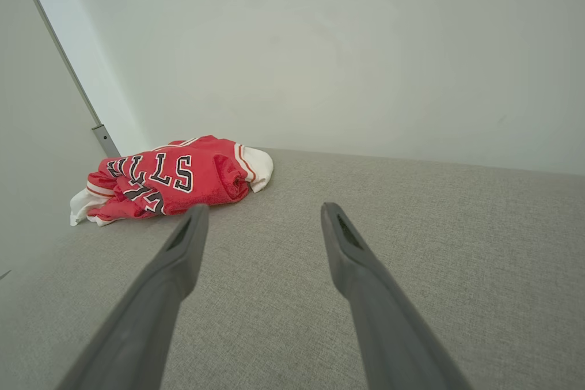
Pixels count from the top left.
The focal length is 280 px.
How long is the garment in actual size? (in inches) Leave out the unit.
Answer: 12.9
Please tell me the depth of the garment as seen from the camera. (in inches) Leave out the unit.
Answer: 14.0
